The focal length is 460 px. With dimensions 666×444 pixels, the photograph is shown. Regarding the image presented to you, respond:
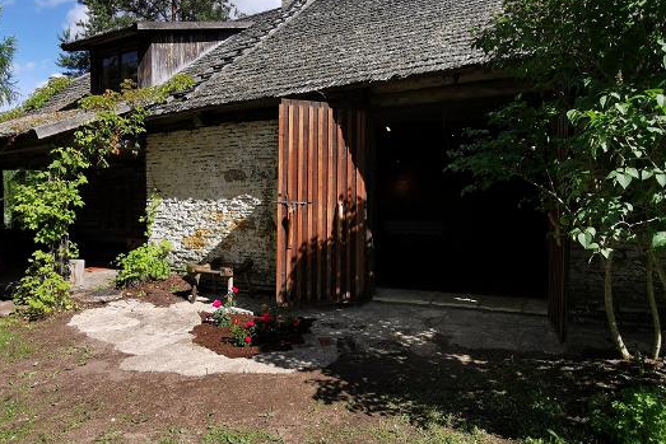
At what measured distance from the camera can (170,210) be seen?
9354 millimetres

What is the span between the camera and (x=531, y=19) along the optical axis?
4042 mm

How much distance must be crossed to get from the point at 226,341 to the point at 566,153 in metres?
4.25

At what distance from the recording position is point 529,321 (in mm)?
6357

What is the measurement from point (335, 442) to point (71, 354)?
3645mm

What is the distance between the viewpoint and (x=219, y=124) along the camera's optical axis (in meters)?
8.69

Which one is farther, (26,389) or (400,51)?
(400,51)

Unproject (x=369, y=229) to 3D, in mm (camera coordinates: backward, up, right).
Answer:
(-7629, -125, 599)

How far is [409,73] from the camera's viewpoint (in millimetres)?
6694

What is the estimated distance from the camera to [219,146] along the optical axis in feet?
28.6

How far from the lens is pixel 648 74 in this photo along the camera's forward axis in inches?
130

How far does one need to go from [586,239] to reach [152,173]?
28.6ft

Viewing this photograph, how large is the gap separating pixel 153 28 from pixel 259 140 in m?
4.45

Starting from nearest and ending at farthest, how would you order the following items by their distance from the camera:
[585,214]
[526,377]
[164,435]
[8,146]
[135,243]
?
[585,214] < [164,435] < [526,377] < [8,146] < [135,243]

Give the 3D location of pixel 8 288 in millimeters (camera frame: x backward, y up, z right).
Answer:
(-8344, -1228, -6029)

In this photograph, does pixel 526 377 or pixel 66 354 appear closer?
pixel 526 377

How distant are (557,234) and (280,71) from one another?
6.09 meters

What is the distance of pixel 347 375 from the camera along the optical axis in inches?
178

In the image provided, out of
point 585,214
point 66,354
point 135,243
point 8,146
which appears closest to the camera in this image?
point 585,214

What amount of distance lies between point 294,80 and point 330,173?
202 cm

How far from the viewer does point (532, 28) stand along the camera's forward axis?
400 cm

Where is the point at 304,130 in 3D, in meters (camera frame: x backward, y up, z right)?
(-7.12, 1.42, -0.44)

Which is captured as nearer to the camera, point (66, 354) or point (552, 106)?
point (552, 106)
